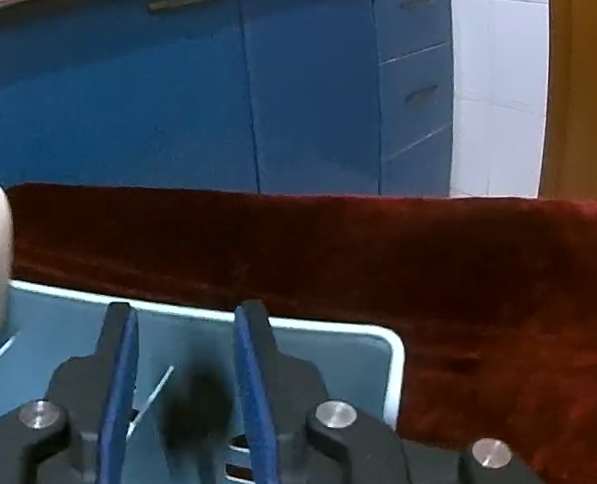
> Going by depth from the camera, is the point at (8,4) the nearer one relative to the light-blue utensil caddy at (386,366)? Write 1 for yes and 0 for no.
0
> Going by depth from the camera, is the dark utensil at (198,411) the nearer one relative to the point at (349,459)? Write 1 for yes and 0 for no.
0
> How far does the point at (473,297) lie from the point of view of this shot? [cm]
About 29.7 cm
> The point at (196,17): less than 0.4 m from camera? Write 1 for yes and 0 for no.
0
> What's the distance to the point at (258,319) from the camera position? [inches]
About 4.5 in
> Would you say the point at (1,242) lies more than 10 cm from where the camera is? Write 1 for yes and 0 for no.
1
